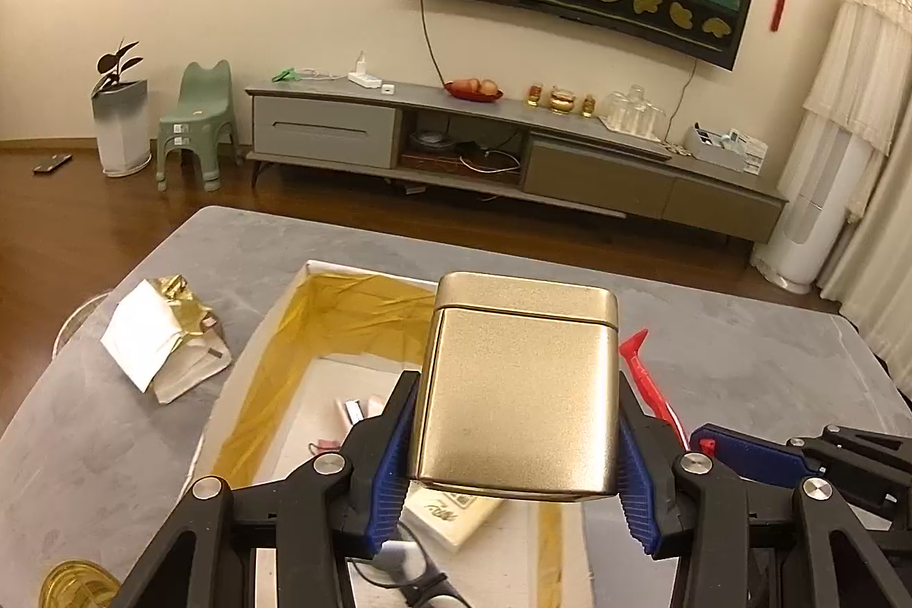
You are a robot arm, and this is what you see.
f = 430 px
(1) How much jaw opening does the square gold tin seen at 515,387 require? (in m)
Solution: 0.045 meters
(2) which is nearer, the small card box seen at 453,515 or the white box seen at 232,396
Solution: the white box
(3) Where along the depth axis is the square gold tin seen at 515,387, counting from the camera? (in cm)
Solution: 9.0 centimeters
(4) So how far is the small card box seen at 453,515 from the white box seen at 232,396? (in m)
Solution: 0.177 meters
